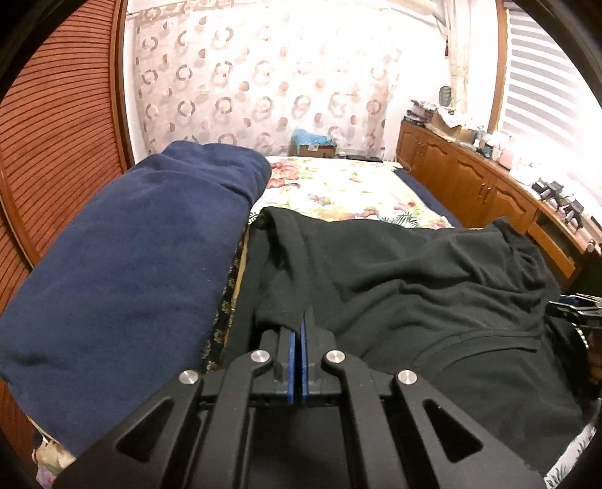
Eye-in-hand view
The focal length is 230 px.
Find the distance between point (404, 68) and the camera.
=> 1.448 m
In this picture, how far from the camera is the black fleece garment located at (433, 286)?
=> 0.212 m
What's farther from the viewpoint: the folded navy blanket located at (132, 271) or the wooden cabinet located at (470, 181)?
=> the wooden cabinet
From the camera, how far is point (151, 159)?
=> 0.173 m
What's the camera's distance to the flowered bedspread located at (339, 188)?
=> 1.018 m
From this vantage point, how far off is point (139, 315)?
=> 0.083 m
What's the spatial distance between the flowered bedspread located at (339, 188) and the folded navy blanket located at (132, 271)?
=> 1.004 m
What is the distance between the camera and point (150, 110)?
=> 1.369 m
